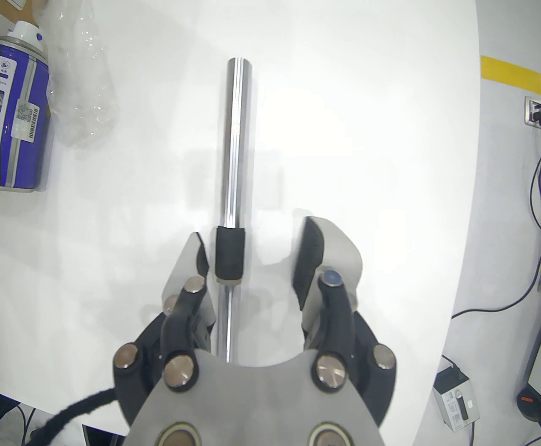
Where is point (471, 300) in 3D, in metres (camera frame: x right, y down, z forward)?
(0.767, 0.275, 0.704)

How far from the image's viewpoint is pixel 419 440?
73.0 cm

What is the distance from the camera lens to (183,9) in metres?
0.234

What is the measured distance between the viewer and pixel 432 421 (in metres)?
0.727

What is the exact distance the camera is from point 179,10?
0.233 meters

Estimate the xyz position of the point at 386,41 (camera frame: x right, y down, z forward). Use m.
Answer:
(0.160, -0.244, 0.242)

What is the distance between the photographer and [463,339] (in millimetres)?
710

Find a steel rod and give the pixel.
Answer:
(236, 139)

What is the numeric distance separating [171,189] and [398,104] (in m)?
0.322

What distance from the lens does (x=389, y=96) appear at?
252 mm

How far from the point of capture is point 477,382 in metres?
0.712

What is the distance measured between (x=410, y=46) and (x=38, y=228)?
0.570 meters

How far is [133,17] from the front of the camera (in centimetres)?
23.3
